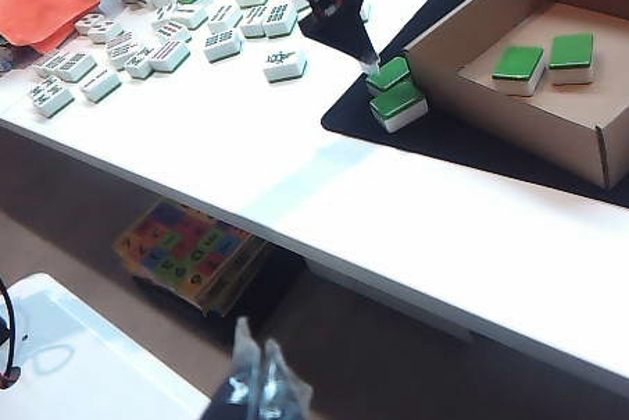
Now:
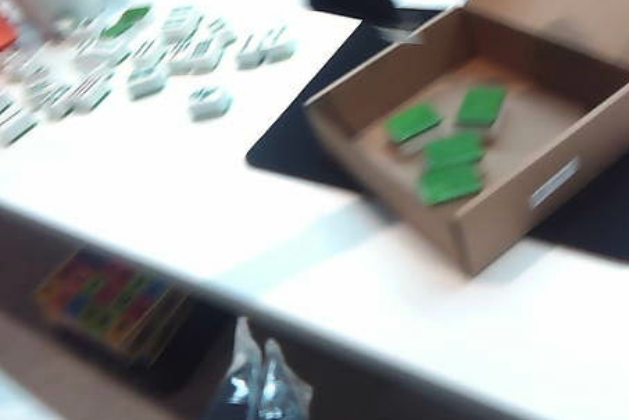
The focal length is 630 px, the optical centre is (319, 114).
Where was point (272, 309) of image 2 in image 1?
[352, 264]
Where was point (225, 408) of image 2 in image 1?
on the gripper
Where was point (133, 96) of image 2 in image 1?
[212, 59]
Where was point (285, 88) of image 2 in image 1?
hidden
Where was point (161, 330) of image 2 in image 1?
[232, 285]
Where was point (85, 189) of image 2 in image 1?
[169, 147]
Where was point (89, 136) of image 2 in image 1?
[171, 97]
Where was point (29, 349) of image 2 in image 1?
[109, 299]
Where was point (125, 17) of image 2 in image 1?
out of view
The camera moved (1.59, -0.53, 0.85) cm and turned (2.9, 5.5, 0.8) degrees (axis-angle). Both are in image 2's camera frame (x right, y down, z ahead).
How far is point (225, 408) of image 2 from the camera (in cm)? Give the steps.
In image 1: it moves with the camera, so can't triangulate
Depth by eye ≈ 8.2 cm
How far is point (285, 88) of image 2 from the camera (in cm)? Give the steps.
In image 1: hidden, so can't triangulate
Depth by eye ≈ 70.5 cm
